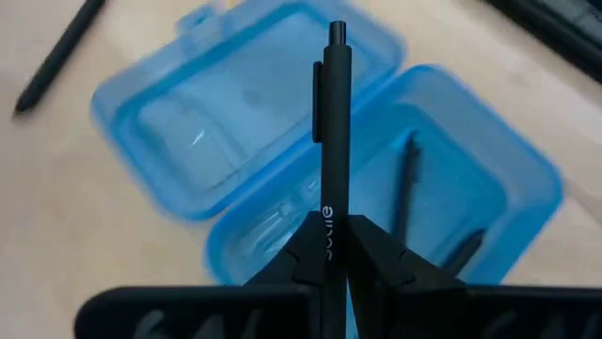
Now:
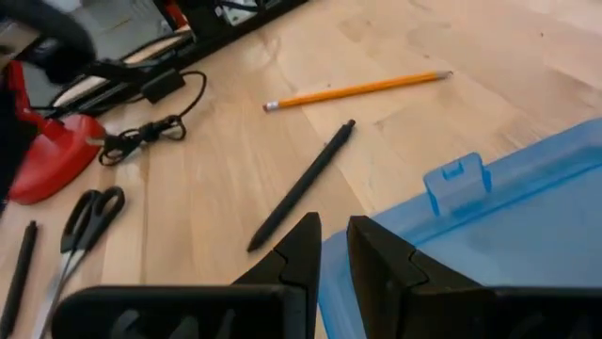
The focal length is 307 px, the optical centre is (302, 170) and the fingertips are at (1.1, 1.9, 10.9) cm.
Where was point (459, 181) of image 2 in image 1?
[203, 26]
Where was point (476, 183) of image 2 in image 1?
[218, 31]
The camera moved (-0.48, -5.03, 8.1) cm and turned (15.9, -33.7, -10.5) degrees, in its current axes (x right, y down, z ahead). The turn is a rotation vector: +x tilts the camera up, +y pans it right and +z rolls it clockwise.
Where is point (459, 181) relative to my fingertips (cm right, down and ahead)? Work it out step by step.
In image 1: (203, 26)
Lens distortion: small
Corrected for the turn = (203, 26) rotated by (-15.9, 33.7, 10.5) degrees = (408, 123)
Parallax in y = 123 - 181 = -58 px
Pixels from centre = 123 - 170 = -47 px
Depth = (focal length * move down - pixels from centre * move ahead) / parallax = (307 * (-5.03) - (-47) * 8.1) / (-58) = (-1544.21 - (-380.7)) / (-58) = -1163.51 / (-58) = 20.1 cm
Right of the camera = (x - centre x) * depth / focal length = (459 - 302) * 20.1 / 307 = 10.3 cm
Down from the camera = (y - centre y) * depth / focal length = (181 - 170) * 20.1 / 307 = 0.7 cm
Offset = (right, down, depth) - fingertips = (10.3, 0.7, 20.1) - (1.1, 1.9, 10.9) = (9.2, -1.2, 9.2) cm
Would the fingertips close on that exact spot? no
